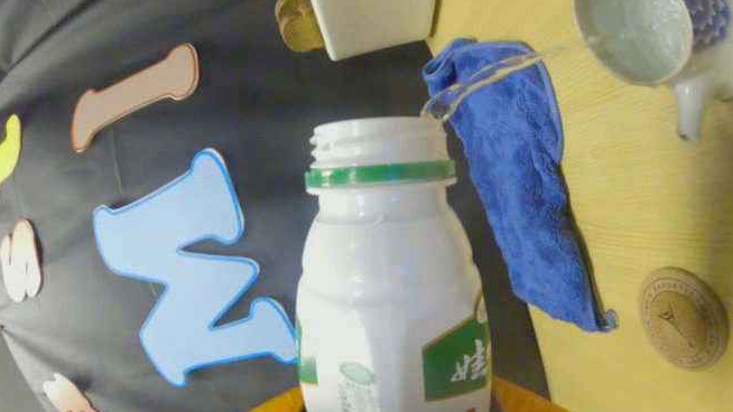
The actual distance between the round brown coaster seen at 683,317 and pixel 237,370 is close to 56.9 cm.
Looking through the camera, the round brown coaster seen at 683,317 is about 19.3 cm away.
The camera's distance to pixel 237,370 is greater than its distance to pixel 631,190 by 22.5 cm.
In this image, the depth of pixel 564,166 is roughly 32.6 cm.
Between pixel 392,108 and pixel 619,218, the one that comes first in depth is pixel 619,218.
Looking through the camera, pixel 435,393 is about 8.0 cm away.
The z-distance from the camera to pixel 479,352 is 8.6 cm.
